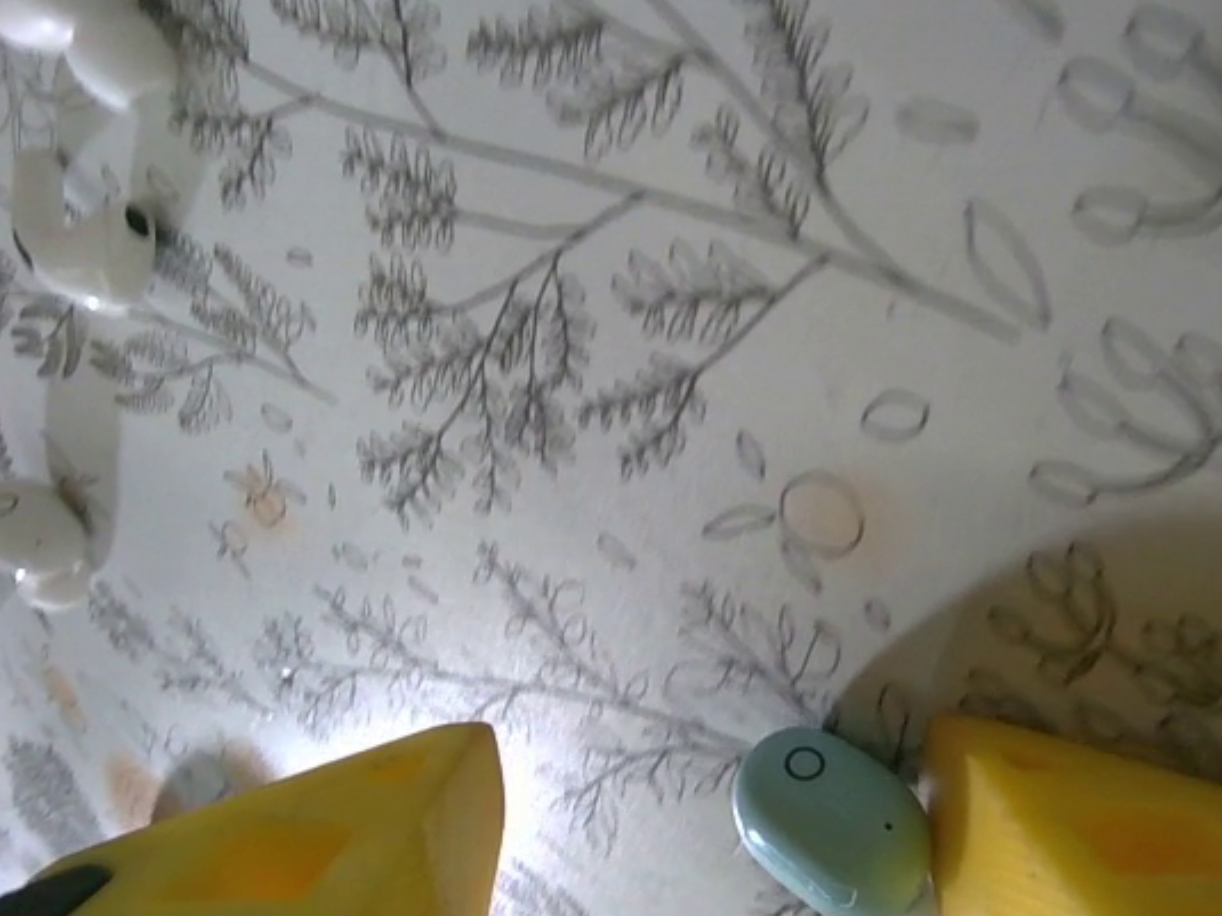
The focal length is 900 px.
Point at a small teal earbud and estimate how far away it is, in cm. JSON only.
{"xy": [832, 821], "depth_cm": 9.0}
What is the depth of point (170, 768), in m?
0.194
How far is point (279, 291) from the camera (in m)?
0.123
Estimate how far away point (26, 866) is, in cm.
27.4
